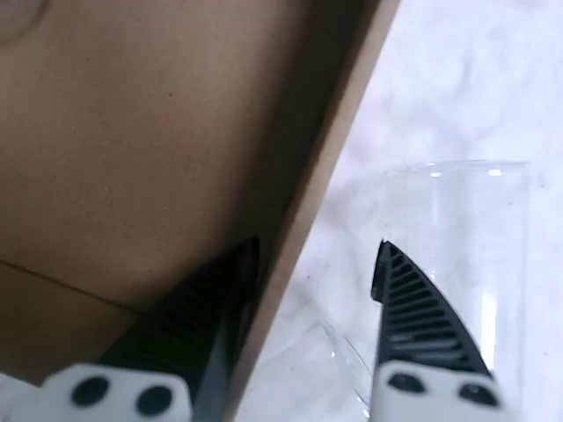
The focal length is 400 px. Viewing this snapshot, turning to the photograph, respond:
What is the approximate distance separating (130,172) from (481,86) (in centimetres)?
13.4

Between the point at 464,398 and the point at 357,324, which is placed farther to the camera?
the point at 357,324

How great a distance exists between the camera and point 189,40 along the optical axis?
14.4 centimetres

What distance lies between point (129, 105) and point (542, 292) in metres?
0.172

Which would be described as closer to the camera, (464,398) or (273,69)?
(464,398)

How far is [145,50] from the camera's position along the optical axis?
14.4 cm

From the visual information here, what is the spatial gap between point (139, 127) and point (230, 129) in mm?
34

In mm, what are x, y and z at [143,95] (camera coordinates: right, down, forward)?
(-54, -42, 145)

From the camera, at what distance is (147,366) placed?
0.273ft

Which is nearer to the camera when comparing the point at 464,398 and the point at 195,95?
the point at 464,398

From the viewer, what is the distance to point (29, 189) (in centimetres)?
14.9

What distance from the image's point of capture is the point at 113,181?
15.0 centimetres

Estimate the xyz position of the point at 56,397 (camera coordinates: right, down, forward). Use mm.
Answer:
(-42, 34, 72)

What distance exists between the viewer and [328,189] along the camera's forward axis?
15.1 cm

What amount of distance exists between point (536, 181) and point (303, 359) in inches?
4.41

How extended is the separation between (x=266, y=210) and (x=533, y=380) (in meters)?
0.126

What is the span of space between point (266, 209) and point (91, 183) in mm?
66

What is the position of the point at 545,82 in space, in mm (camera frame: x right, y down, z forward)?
(95, -48, 148)

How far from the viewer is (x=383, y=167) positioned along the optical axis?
151 millimetres

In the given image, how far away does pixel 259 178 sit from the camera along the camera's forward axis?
148 mm

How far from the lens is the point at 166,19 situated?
0.143 meters
